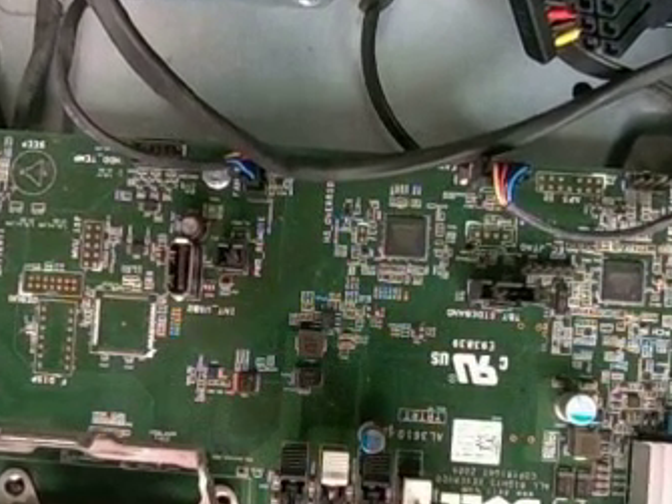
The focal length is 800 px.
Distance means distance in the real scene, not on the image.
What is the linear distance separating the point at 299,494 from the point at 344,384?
31mm

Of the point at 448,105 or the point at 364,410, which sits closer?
the point at 364,410

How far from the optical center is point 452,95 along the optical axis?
0.23m

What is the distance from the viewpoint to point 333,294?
0.21m

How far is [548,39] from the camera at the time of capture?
0.19m

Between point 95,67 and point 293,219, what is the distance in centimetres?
7.6

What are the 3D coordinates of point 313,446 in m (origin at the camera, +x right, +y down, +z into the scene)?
(-0.006, 0.052, 0.207)

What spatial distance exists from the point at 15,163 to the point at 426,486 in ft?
0.46

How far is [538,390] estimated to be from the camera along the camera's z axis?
0.696 feet

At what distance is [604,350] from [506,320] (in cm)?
2.7

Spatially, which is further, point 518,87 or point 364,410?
point 518,87

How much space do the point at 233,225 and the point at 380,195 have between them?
0.04m

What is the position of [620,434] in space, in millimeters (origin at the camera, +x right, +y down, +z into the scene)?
(75, 49, 212)

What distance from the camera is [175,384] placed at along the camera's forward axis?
20.9 centimetres

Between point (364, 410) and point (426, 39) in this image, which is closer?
point (364, 410)

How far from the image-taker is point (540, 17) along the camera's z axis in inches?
7.25

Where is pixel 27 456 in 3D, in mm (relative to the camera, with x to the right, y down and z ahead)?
(-84, 55, 206)

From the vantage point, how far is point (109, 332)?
0.21 meters

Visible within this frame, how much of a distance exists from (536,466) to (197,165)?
0.12 m

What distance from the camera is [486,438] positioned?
0.21 metres

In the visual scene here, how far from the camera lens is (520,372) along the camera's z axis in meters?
0.21
